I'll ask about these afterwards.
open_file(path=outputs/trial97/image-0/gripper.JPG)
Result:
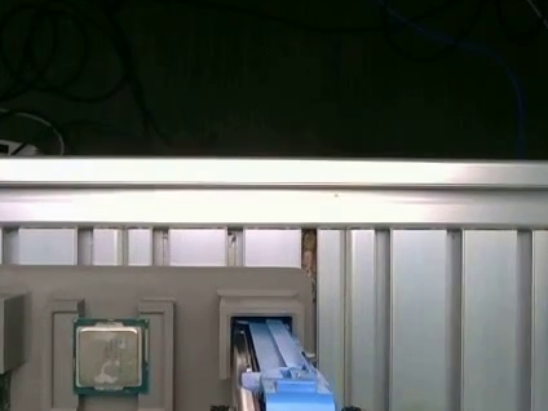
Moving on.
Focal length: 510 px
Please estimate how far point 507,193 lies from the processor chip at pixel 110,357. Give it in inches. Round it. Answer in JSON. {"estimate_in": 9}
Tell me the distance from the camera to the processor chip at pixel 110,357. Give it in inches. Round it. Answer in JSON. {"estimate_in": 10}
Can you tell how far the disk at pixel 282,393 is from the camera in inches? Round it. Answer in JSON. {"estimate_in": 5}
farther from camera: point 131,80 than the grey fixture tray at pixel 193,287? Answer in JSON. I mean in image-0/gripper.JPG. {"estimate": true}
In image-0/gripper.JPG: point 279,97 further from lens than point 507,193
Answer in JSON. {"estimate": true}
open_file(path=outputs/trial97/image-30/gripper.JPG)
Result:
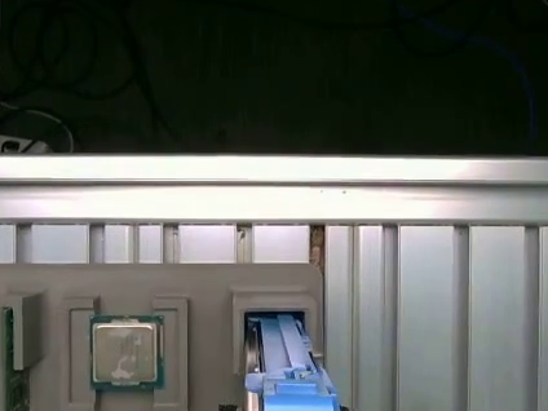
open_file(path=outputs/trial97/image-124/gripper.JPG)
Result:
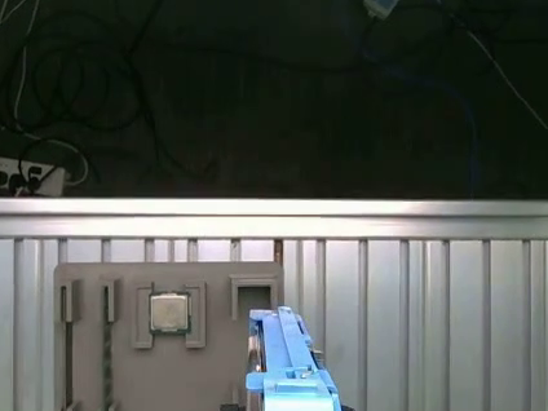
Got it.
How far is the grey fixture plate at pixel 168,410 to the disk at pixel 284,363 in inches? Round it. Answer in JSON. {"estimate_in": 13}
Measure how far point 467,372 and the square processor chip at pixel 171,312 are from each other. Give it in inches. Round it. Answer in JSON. {"estimate_in": 11}
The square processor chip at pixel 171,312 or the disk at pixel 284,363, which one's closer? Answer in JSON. {"estimate": "disk"}
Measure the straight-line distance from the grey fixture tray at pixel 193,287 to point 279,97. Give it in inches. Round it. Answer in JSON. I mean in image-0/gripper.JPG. {"estimate_in": 35}
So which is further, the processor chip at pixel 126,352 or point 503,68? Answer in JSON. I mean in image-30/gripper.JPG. {"estimate": "point 503,68"}
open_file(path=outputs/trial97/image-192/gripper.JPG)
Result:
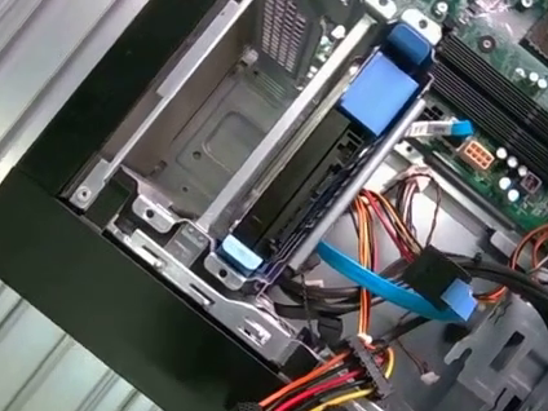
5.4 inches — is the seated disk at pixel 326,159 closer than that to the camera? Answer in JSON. {"estimate": false}
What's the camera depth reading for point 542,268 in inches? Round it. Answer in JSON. {"estimate_in": 12}
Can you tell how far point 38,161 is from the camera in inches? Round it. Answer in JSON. {"estimate_in": 7}
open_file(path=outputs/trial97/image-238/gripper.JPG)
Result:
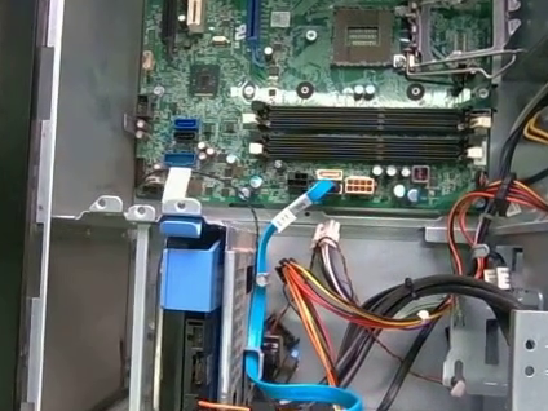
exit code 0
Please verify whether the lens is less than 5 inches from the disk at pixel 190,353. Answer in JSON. {"estimate": false}
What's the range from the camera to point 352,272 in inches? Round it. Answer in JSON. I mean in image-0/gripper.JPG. {"estimate_in": 11}
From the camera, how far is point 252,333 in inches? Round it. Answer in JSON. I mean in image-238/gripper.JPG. {"estimate_in": 11}
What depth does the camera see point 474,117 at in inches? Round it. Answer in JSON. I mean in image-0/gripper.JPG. {"estimate_in": 45}
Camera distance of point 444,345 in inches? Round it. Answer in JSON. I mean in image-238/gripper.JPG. {"estimate_in": 14}
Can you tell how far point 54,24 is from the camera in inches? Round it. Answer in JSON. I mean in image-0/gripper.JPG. {"estimate_in": 43}
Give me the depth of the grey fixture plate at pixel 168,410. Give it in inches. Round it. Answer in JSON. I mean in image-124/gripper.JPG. {"estimate_in": 18}
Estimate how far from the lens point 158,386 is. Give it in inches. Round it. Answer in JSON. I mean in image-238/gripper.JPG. {"estimate_in": 9}
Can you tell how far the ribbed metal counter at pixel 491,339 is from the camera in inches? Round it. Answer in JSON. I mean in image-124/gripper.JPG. {"estimate_in": 19}
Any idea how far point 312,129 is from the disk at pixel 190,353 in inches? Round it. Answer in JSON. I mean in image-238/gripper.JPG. {"estimate_in": 7}
